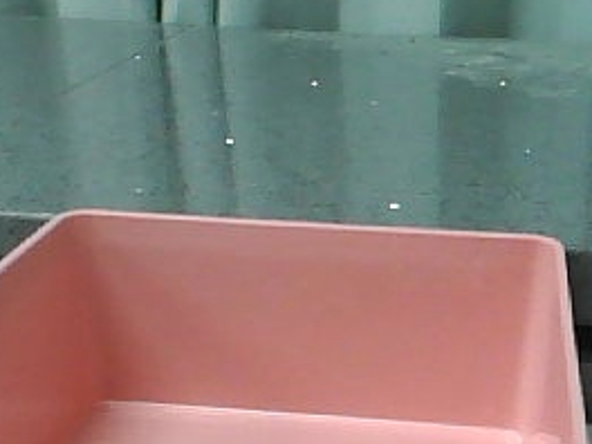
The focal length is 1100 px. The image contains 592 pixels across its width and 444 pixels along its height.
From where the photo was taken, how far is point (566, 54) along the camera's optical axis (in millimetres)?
1014

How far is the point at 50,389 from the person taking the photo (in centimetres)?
50.5

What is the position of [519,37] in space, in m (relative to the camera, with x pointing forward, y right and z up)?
(1.140, 0.229, 0.189)

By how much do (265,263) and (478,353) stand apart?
11.1 cm

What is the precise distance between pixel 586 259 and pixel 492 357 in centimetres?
6.5

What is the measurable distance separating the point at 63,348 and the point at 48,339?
0.78 inches

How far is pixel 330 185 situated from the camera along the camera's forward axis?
609mm

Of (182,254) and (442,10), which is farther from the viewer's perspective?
(442,10)

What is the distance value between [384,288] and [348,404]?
0.065 m

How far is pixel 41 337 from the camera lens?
0.498 m

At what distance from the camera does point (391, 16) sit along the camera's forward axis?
112.9 centimetres

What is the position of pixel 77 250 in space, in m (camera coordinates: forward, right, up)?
(0.534, -0.103, -0.014)

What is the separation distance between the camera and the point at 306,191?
59.4cm

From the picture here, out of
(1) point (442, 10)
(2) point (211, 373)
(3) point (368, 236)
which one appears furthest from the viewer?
(1) point (442, 10)

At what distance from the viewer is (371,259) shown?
1.695ft

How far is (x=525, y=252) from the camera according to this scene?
50.3 centimetres

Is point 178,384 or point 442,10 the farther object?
point 442,10

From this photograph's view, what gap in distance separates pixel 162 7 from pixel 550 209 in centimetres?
67.7

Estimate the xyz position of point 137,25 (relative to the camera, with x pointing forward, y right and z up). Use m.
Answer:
(1.118, -0.153, 0.190)

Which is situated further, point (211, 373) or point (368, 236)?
point (211, 373)

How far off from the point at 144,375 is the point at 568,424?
0.258 meters

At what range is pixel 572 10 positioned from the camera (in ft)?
3.577

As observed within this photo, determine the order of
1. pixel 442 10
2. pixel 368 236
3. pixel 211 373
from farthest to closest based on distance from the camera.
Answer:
pixel 442 10 → pixel 211 373 → pixel 368 236
